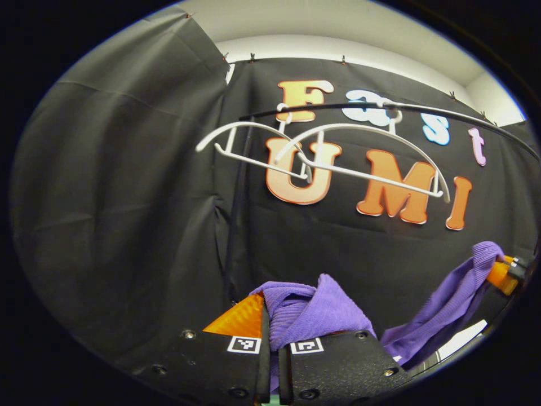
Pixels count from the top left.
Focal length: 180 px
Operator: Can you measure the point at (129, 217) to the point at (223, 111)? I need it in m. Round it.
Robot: 0.76 metres
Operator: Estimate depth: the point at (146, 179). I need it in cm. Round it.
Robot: 47 centimetres
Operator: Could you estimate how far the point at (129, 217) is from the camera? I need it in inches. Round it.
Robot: 16 inches
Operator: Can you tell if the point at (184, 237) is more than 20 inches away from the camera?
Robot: yes
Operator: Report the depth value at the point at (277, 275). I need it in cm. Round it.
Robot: 84 centimetres
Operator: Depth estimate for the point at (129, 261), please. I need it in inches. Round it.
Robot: 16 inches
